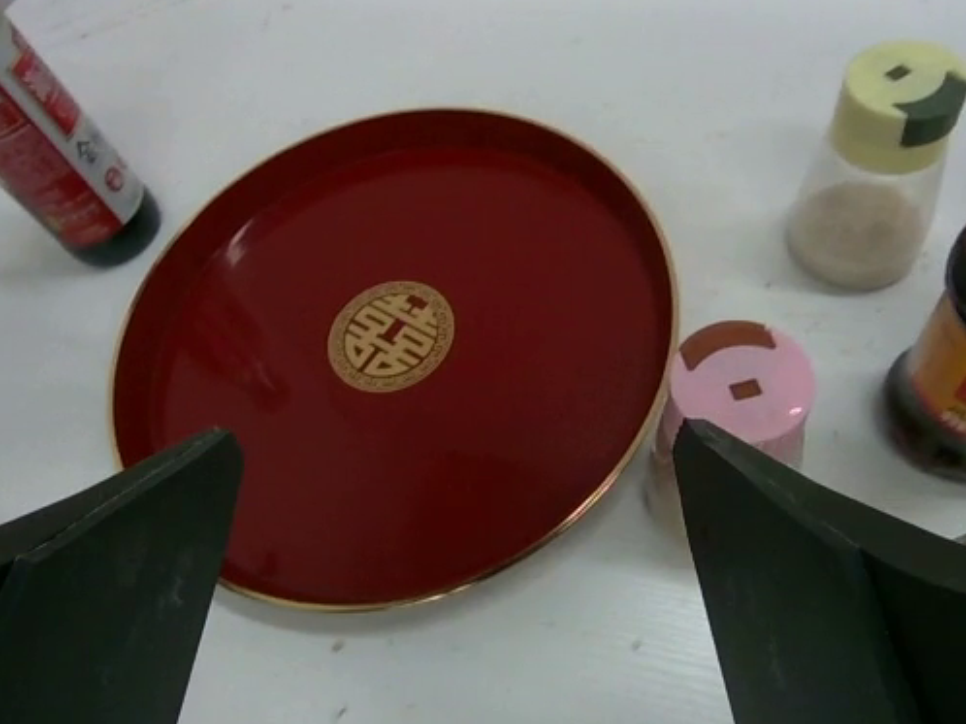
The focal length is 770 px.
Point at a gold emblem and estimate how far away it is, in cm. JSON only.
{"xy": [392, 330], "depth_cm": 41.6}
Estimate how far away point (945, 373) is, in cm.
27.5
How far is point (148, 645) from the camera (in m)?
0.109
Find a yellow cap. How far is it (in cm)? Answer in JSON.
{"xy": [906, 88], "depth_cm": 30.2}
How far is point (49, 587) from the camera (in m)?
0.085
